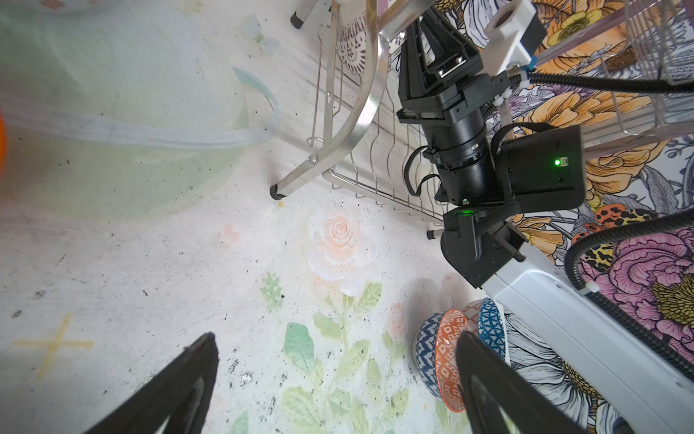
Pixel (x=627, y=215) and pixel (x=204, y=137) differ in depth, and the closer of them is pixel (x=204, y=137).
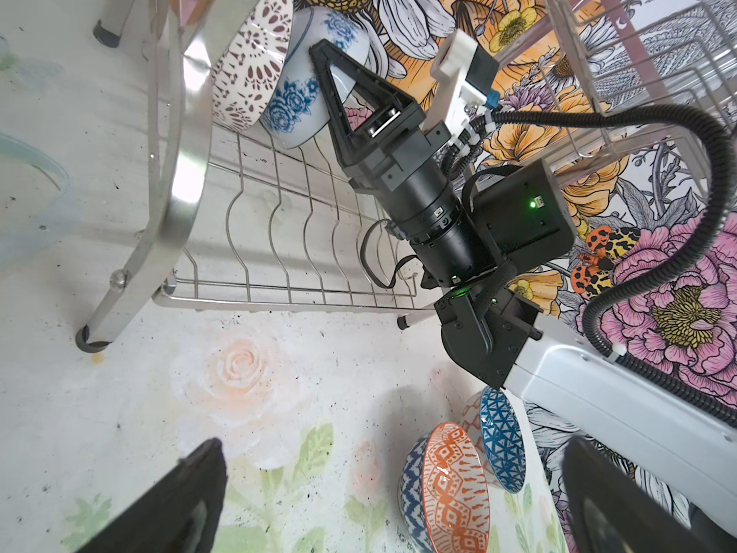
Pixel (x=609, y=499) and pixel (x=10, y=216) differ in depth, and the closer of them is pixel (x=609, y=499).
